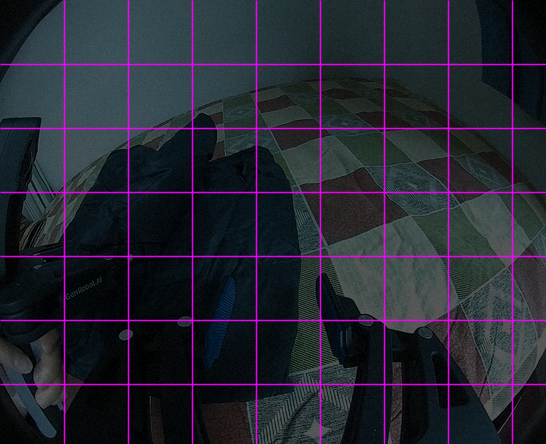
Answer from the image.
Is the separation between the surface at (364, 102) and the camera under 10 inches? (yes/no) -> no
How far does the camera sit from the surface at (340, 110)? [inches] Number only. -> 16.5
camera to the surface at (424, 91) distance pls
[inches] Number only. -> 19.0
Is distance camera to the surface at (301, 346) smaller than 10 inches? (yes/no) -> yes
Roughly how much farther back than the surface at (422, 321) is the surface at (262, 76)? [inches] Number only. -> 19.2
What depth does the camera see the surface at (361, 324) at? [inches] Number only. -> 2.7
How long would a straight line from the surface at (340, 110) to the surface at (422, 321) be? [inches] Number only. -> 18.0
